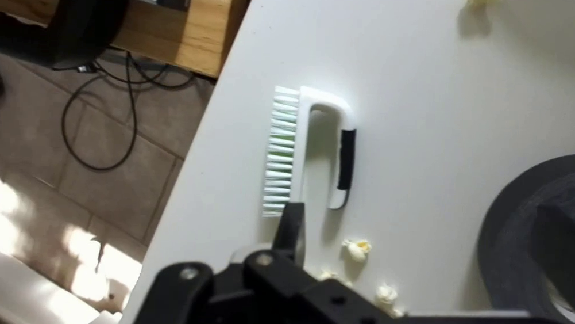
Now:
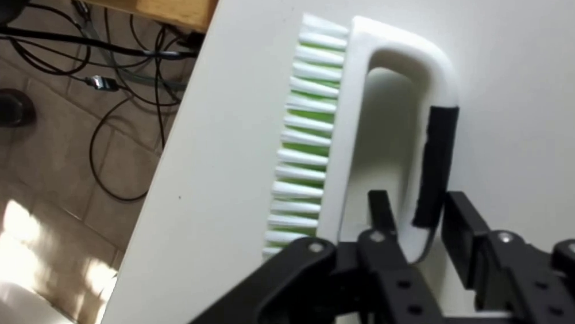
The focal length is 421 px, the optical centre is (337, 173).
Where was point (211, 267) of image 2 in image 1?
[221, 214]
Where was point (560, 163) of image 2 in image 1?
[406, 157]
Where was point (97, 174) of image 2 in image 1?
[70, 145]
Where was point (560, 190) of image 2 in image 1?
[406, 170]
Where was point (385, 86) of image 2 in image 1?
[319, 115]
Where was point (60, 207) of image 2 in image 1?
[33, 176]
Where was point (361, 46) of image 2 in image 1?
[305, 103]
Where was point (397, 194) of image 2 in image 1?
[329, 172]
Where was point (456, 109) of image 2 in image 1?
[354, 130]
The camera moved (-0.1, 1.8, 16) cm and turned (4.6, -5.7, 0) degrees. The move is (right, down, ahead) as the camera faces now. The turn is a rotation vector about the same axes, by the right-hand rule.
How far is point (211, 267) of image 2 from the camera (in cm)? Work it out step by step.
Same point in image 1: (221, 214)
Lens distortion: small
Corrected for the turn = (221, 214) rotated by (-4.6, 5.7, 0) degrees = (264, 247)
Parallax in x = 264 - 211 = 53 px
Pixels from centre = 264 - 337 = -73 px
Depth = (focal length × move right - pixels from centre × move ahead) / parallax = (421 × (-0.1) - (-73) × 16) / 53 = (-42.1 - (-1168)) / 53 = 1125.9 / 53 = 21.2 cm
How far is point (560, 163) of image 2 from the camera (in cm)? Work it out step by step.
Same point in image 1: (406, 157)
Lens distortion: small
Corrected for the turn = (406, 157) rotated by (-4.6, 5.7, 0) degrees = (450, 191)
Parallax in x = 450 - 560 = -110 px
Pixels from centre = 450 - 337 = 113 px
Depth = (focal length × move right - pixels from centre × move ahead) / parallax = (421 × (-0.1) - 113 × 16) / (-110) = (-42.1 - 1808) / (-110) = -1850.1 / (-110) = 16.8 cm
